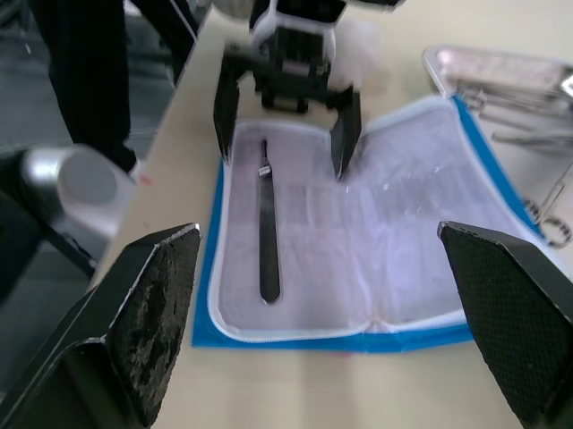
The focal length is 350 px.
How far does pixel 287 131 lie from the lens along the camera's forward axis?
0.271m

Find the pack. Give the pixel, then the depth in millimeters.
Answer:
[394, 241], 214 millimeters

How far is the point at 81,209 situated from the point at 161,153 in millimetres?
175

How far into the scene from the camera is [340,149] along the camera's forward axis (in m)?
0.246

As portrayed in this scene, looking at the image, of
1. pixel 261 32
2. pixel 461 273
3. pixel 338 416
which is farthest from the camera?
pixel 261 32

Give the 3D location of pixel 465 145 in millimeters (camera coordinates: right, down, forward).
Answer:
(118, -45, 230)

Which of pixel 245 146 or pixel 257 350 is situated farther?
pixel 245 146

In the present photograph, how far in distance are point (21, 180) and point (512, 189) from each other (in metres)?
0.419

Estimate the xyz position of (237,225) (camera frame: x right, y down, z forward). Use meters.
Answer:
(-0.029, 0.008, 0.209)

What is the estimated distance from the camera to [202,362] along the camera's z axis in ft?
0.541

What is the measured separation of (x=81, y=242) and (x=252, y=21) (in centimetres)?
29.7

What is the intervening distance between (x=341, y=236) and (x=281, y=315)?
64mm

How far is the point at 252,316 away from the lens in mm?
175

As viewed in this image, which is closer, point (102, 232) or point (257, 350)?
point (257, 350)

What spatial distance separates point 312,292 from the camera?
0.188m

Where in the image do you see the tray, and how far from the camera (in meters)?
[501,75], 0.395 meters

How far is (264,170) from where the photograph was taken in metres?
0.242

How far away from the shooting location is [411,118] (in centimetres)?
26.7

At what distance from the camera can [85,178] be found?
372 mm
